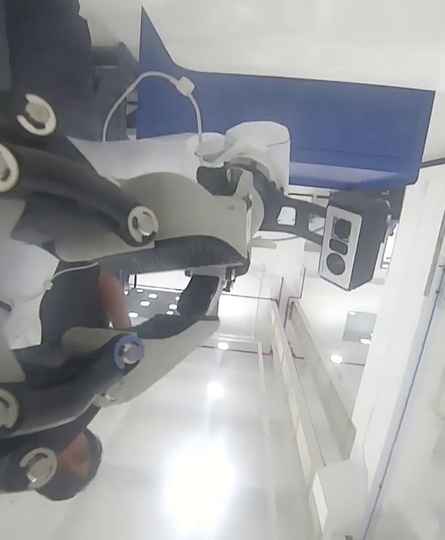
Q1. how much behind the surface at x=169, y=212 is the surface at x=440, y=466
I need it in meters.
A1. 4.36

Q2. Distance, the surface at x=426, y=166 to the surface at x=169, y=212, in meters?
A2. 5.15

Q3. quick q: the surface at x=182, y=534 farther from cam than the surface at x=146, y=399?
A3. No.

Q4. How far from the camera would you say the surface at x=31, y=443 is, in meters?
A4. 0.07

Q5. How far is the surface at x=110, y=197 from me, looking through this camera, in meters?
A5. 0.08

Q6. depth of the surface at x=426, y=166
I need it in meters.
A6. 4.34

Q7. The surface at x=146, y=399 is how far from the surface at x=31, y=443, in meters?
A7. 6.75

